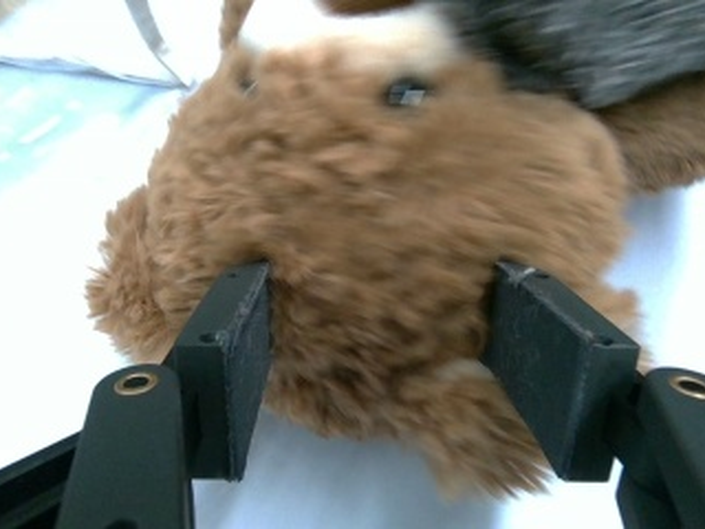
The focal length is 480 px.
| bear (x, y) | (391, 221) |
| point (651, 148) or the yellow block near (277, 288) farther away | not in frame |
